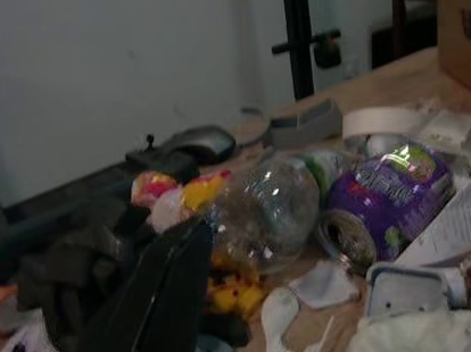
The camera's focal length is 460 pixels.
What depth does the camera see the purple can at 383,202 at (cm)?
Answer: 30.8 centimetres
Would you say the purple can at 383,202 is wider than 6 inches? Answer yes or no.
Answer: No
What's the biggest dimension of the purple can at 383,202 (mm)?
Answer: 103 millimetres
